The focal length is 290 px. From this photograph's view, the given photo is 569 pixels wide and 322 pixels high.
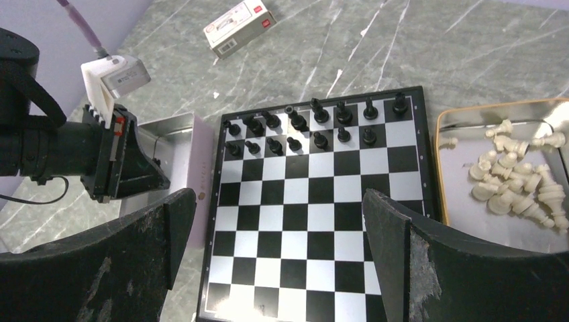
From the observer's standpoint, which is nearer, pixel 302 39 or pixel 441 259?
pixel 441 259

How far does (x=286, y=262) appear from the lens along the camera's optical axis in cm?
33.6

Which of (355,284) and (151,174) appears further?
(151,174)

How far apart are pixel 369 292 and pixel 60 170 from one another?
1.086 ft

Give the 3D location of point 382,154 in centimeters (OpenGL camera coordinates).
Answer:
(10.9, 0.6, -34.0)

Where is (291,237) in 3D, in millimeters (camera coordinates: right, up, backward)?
(2, -92, -344)

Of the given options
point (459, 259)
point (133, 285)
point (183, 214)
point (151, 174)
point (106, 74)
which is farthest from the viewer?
point (151, 174)

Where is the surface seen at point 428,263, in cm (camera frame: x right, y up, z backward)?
(3.8, -2.8, -7.8)

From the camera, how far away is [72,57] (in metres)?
0.59

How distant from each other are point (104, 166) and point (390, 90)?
339 mm

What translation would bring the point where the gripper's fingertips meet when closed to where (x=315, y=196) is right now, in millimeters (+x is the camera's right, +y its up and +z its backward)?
(37, -25, -202)

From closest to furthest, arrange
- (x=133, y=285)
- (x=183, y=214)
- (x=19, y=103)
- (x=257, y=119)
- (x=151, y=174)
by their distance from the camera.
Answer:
(x=133, y=285), (x=183, y=214), (x=19, y=103), (x=151, y=174), (x=257, y=119)

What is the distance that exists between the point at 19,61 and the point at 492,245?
0.31 m

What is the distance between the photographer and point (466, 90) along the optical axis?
0.35 metres

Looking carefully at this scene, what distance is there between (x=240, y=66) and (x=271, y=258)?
316mm

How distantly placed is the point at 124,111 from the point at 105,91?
42 millimetres

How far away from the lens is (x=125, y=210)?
41.4 cm

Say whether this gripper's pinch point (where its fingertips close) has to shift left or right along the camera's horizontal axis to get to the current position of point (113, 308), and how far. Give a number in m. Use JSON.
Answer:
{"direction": "left", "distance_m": 0.044}

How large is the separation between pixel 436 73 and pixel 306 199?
23.0 centimetres

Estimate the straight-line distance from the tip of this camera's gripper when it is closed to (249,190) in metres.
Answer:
0.24

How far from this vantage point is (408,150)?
33.2 centimetres

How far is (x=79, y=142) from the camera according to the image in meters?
0.29

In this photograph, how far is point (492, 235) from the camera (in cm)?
29.0

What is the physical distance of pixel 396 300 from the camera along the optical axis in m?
0.10

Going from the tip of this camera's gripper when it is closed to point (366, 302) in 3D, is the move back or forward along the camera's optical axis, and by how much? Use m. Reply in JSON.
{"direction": "forward", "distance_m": 0.145}

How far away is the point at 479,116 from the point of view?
1.006ft

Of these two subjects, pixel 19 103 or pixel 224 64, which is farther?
pixel 224 64
